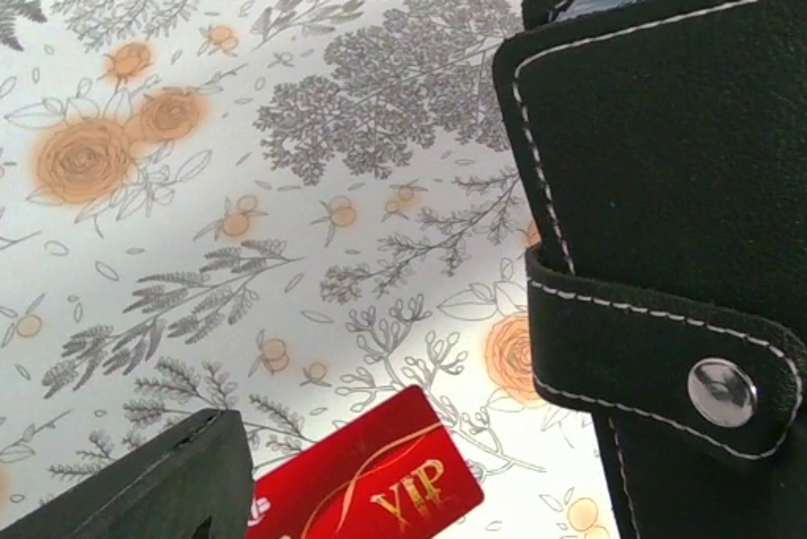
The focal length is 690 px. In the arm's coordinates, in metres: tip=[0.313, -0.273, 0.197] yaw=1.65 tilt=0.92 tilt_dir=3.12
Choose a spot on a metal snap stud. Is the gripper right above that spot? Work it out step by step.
Metal snap stud: pixel (722, 392)
Spot straight below the gripper: (454, 513)
Error right in the image ≈ 0.026 m
Error up in the image ≈ 0.005 m
Image right, in the arm's axes = (cos(yaw), sin(yaw)) = (cos(1.65), sin(1.65)) = (-0.079, 0.997)
Image up, in the arm's axes = (-sin(yaw), cos(yaw)) = (-0.997, -0.079)
Move = error right × image right + error up × image up = 0.026 × (-0.079, 0.997) + 0.005 × (-0.997, -0.079) = (-0.007, 0.026) m
Target = tip + move = (0.313, -0.273) + (-0.007, 0.026) = (0.306, -0.247) m
Length of the move = √((-0.007)² + 0.026²) = 0.027 m
Lined up (within 0.02 m)? 0.027 ≥ 0.02, so no
